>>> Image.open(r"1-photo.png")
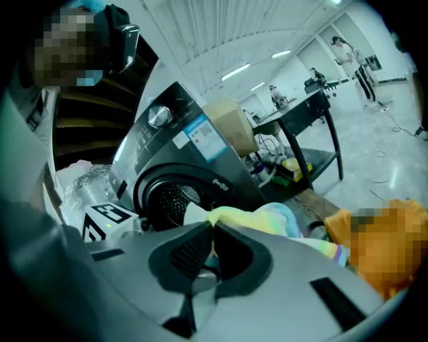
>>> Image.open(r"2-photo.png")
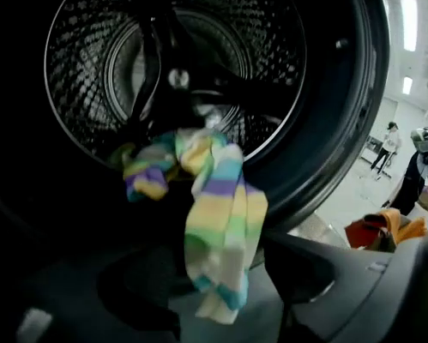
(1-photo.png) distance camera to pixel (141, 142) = 0.259 m
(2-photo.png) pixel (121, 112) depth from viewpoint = 0.371 m
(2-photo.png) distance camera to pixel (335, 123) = 0.105 m
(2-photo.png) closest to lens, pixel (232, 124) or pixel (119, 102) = pixel (119, 102)
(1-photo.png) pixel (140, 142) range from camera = 0.259 m
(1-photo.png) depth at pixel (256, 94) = 4.011 m
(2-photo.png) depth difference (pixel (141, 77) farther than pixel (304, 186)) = 0.206 m
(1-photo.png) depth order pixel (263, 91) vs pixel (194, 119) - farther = pixel (263, 91)
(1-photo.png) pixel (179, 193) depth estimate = 0.772 m
